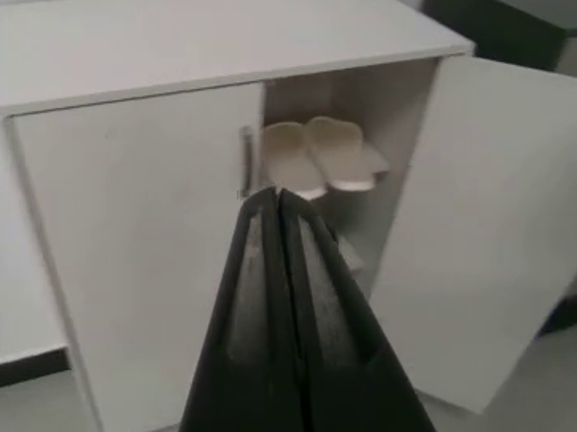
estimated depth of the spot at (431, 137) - 0.776 m
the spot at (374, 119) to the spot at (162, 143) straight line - 0.456 m
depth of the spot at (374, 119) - 0.926 m
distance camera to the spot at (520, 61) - 0.834 m
